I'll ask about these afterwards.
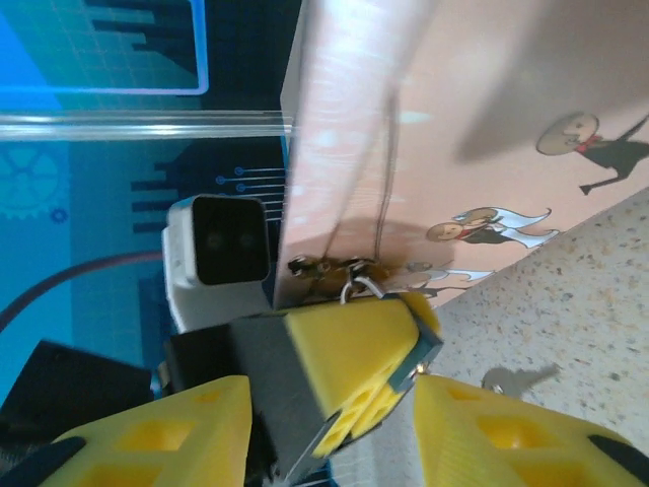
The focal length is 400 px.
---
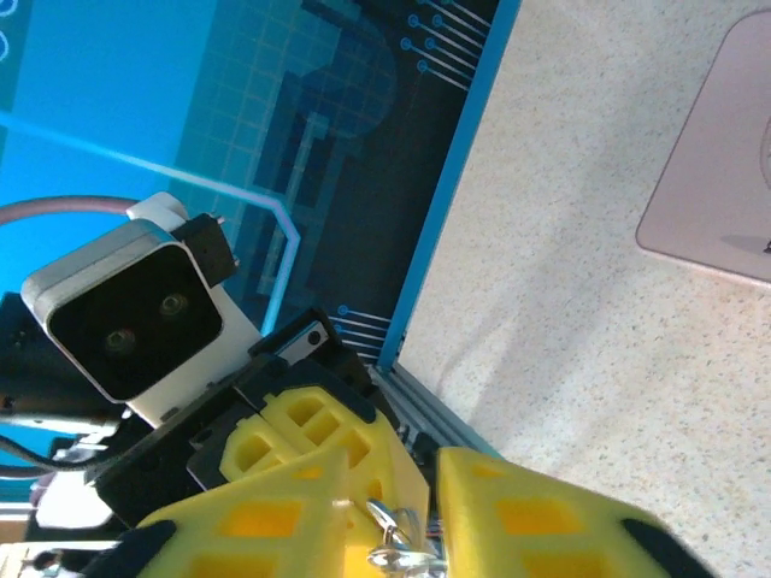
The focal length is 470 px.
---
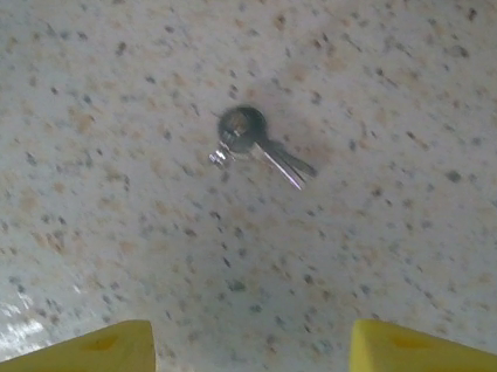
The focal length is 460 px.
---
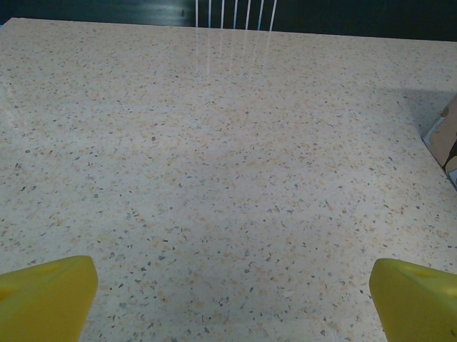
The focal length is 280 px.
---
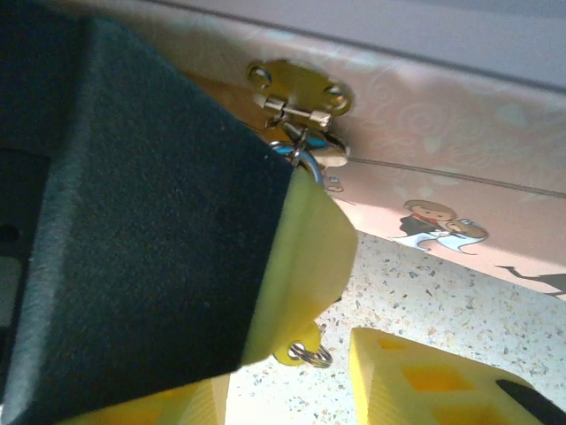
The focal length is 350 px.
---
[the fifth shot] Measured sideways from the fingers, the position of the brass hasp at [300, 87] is 0.2 centimeters right.
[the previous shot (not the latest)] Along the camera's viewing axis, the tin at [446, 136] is 24.0 centimeters out.
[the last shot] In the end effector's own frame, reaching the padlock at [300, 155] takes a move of 0.3 centimeters right, 4.7 centimeters up and 1.7 centimeters forward.
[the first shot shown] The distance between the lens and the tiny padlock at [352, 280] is 14.7 centimeters.
